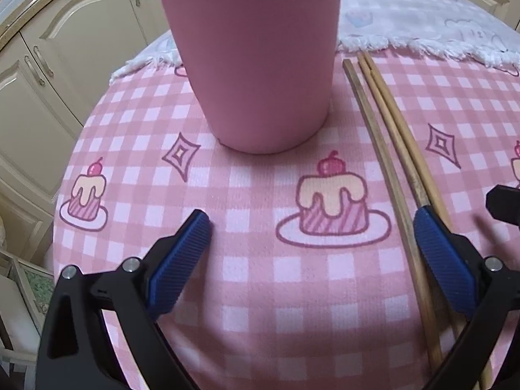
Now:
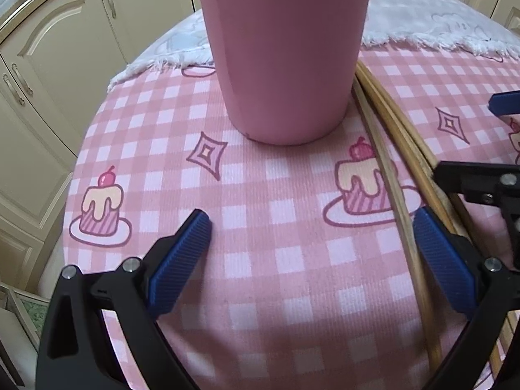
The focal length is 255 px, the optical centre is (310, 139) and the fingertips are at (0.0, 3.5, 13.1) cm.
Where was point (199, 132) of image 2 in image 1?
[178, 133]
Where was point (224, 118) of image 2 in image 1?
[202, 120]
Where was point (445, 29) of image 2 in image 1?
[457, 36]
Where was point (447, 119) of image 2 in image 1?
[439, 138]
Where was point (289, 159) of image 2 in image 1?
[254, 168]
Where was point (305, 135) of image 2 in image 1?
[271, 145]
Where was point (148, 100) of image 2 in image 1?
[141, 96]
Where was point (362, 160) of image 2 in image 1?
[329, 176]
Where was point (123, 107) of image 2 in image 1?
[119, 102]
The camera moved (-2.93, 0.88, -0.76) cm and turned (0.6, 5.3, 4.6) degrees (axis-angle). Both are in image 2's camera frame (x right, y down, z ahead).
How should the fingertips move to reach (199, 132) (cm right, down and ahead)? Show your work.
In image 1: (178, 133)
Lens distortion: too large to triangulate
Estimated depth: about 14.3 cm
Right of the camera: about -6.7 cm
Down from the camera: about -0.4 cm
From the fingertips = (right, down, depth) - fingertips = (-6.7, -0.4, 14.3) - (0.0, 3.5, 13.1) = (-6.7, -3.9, 1.2) cm
Between the fingers? no
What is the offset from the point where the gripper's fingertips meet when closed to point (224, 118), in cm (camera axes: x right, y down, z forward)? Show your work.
In image 1: (202, 120)
Lens distortion: too large to triangulate
Estimated depth: about 15.1 cm
Right of the camera: about -5.3 cm
Down from the camera: about -1.3 cm
From the fingertips = (right, down, depth) - fingertips = (-5.3, -1.3, 15.1) - (0.0, 3.5, 13.1) = (-5.3, -4.8, 2.0) cm
Between the fingers? no
